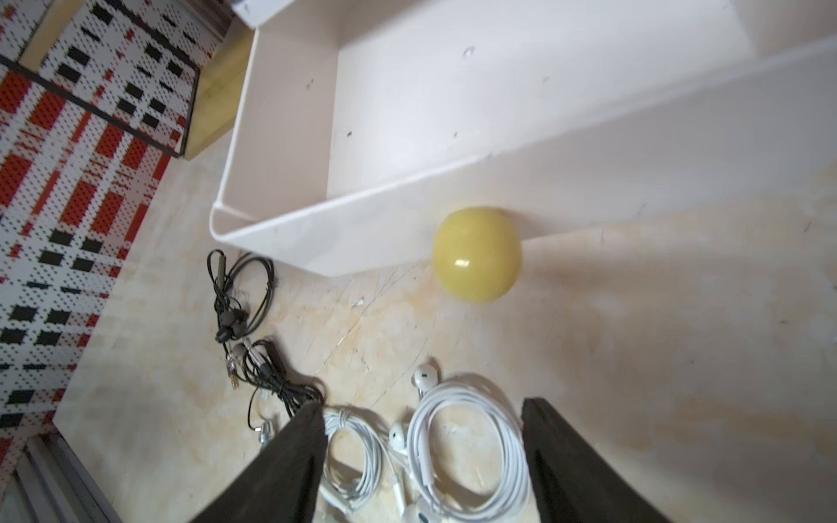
**Question:** How wide is the yellow knob from the gripper's point of view?
A. 1.1 in
B. 2.2 in
**Answer:** A

**Question:** Camera-to-yellow knob range?
A. 3.4 in
B. 2.1 in
C. 5.6 in
**Answer:** A

